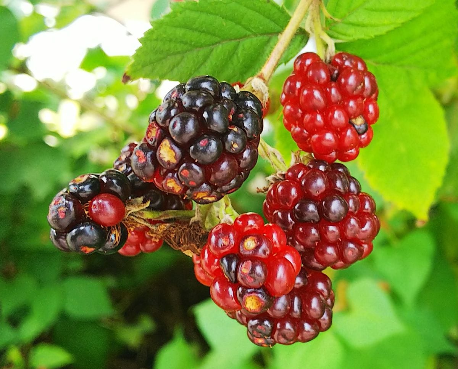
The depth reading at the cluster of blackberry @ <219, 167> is 0.09 meters.
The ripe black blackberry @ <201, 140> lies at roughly 0.09 meters from the camera.
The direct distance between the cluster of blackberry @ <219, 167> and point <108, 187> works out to 0.02 meters.
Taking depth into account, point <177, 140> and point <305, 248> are 0.03 meters apart.
